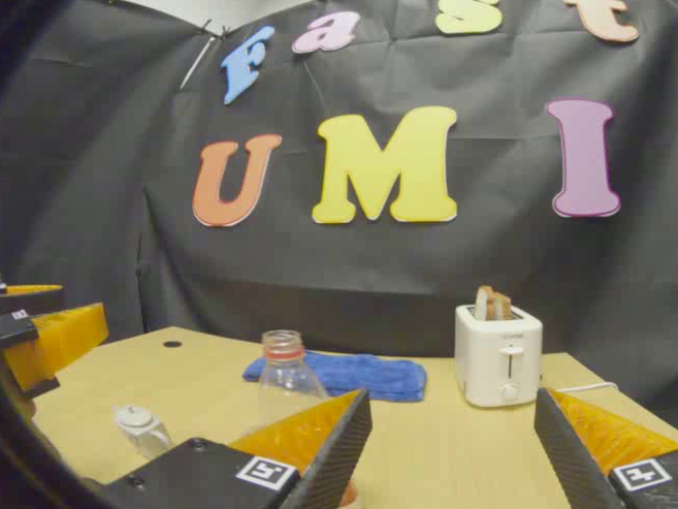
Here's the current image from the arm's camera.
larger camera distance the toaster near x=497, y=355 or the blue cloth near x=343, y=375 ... The blue cloth.
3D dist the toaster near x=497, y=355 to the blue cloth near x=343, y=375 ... 12.3 in.
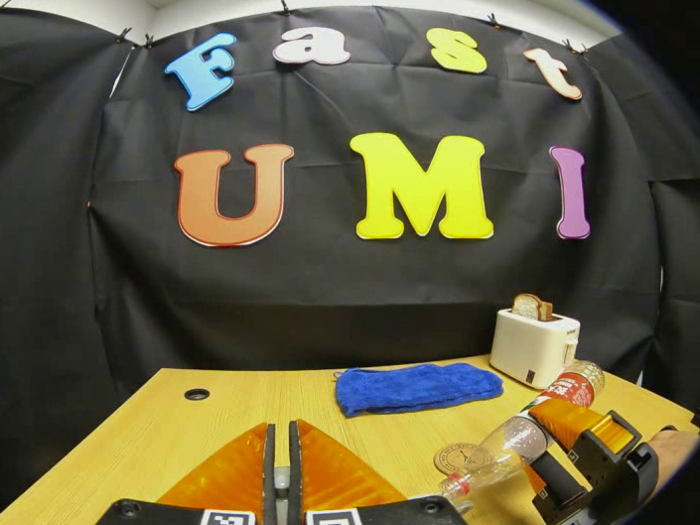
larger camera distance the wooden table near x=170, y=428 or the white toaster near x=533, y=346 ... The white toaster.
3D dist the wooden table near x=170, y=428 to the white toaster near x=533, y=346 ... 27.9 in.
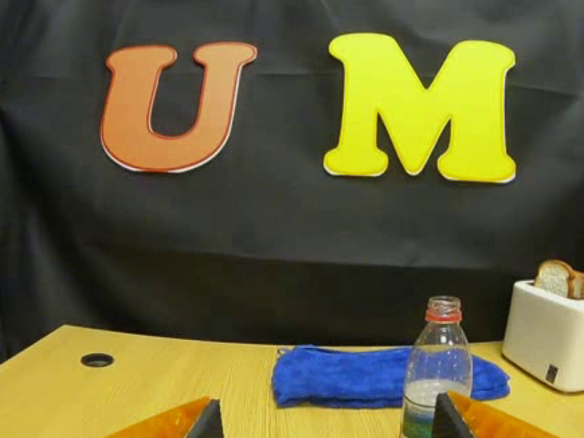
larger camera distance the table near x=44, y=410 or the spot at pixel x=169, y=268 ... The spot at pixel x=169, y=268.
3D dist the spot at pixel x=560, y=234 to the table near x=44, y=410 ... 34.2 in.
